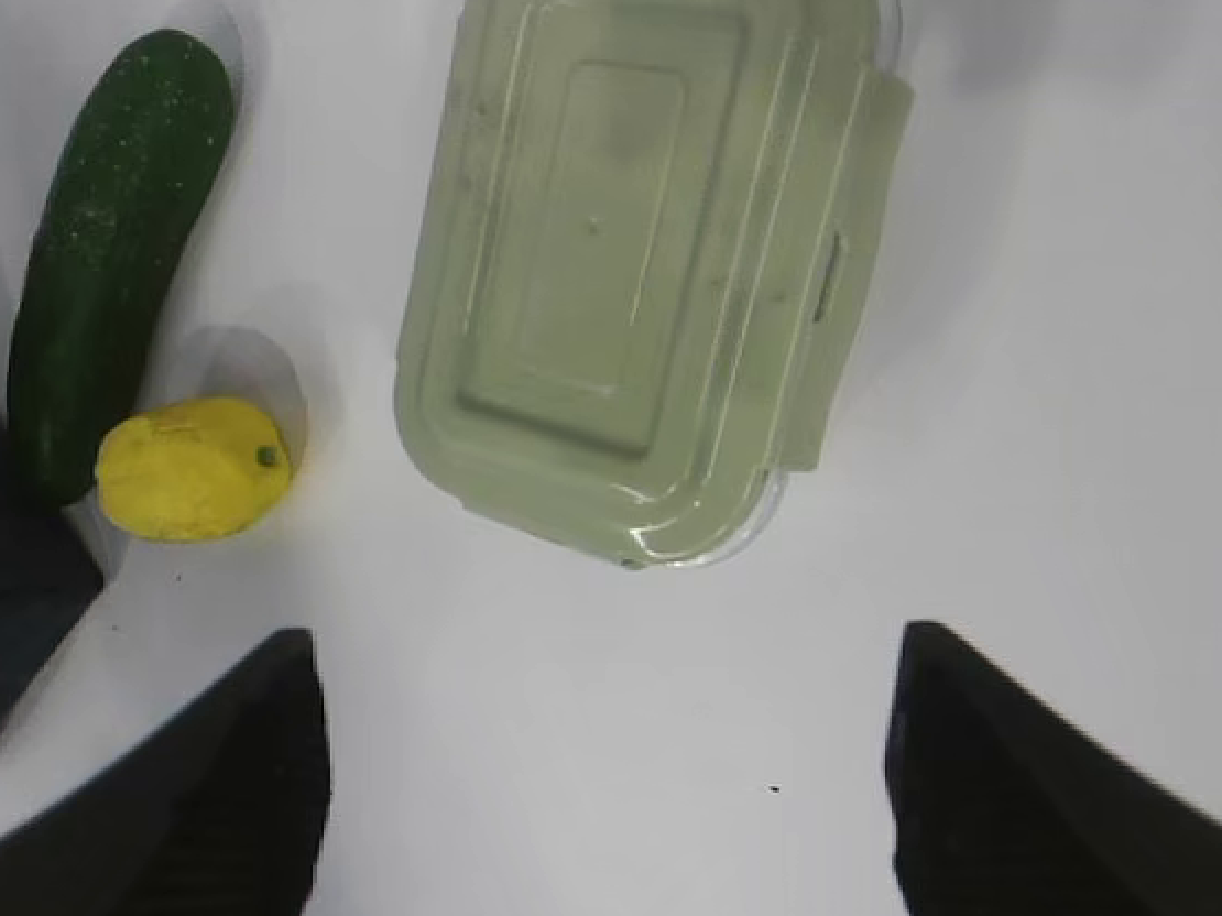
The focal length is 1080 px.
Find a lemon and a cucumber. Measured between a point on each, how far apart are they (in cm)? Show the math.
Lemon: pixel (192, 470), depth ≈ 32.7 cm
Cucumber: pixel (148, 144), depth ≈ 34.3 cm
Offset in the image plane ≈ 10.5 cm
Depth offset = 34.3 - 32.7 = 1.6 cm
Distance = √(offset in the image plane² + depth offset²) = √(10.5² + 1.6²) = 10.6 cm
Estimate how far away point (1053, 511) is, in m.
0.25
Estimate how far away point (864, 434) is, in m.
0.27
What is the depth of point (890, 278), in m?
0.27
